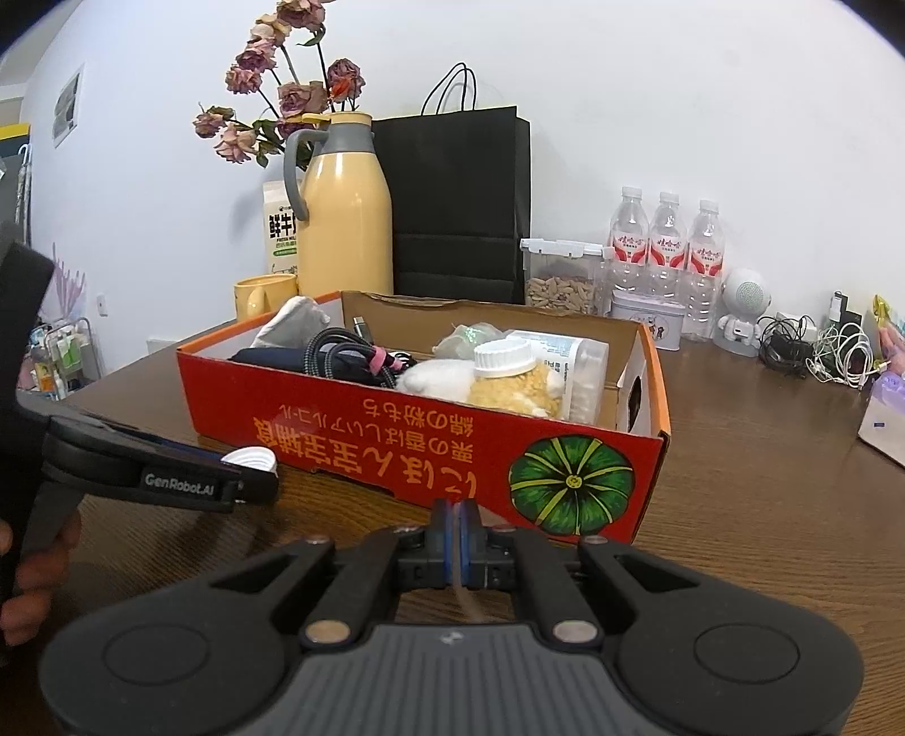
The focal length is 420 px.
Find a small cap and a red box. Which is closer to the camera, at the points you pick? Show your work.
Small cap: pixel (510, 356), depth ≈ 25.6 cm
Red box: pixel (419, 448), depth ≈ 21.0 cm
Compare the depths: 21.0 < 25.6
Closer: red box
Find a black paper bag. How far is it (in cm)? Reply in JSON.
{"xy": [457, 172], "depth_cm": 54.6}
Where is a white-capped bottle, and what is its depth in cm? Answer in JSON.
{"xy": [667, 251], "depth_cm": 54.0}
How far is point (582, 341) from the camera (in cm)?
29.5
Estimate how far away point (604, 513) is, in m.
0.19
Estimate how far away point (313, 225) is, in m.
0.49
